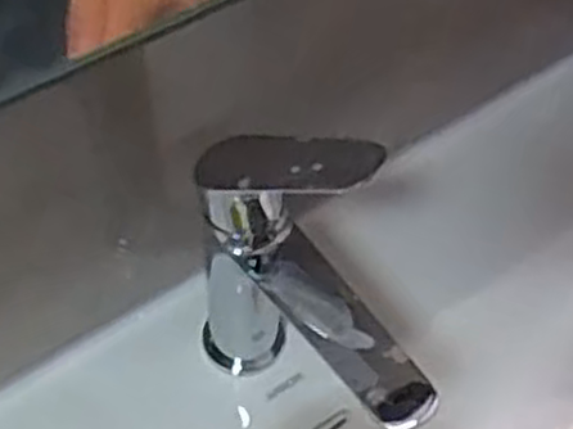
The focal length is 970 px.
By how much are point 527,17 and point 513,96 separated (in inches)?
2.37

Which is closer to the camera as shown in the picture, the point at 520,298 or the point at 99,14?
the point at 99,14

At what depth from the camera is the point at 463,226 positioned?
67.9 centimetres

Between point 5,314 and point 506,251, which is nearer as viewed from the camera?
point 5,314

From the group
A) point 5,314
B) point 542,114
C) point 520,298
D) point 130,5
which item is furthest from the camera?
point 542,114

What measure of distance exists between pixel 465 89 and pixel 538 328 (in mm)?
205

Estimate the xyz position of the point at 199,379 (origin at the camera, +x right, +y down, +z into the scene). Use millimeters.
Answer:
(-53, 100, 588)

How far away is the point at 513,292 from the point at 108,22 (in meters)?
0.35

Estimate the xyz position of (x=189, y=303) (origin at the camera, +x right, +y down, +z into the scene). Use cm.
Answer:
(-5.9, 5.5, 59.3)

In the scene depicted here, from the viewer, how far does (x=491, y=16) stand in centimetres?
74.4

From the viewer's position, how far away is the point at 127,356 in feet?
1.90

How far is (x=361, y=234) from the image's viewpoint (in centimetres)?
66.7

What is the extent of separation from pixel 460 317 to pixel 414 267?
0.05 metres

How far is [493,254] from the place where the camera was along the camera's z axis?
2.212 ft

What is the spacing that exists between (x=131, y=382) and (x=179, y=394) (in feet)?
0.10

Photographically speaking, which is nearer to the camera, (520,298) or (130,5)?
(130,5)

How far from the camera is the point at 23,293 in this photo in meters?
0.56

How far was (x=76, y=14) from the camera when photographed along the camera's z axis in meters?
0.46

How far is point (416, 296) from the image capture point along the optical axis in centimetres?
67.0

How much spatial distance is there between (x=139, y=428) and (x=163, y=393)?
0.03m

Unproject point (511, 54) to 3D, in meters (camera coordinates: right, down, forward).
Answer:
(0.174, -0.123, 0.757)

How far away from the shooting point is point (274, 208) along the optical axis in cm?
51.2

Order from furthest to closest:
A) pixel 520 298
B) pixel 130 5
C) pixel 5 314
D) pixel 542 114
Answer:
pixel 542 114, pixel 520 298, pixel 5 314, pixel 130 5
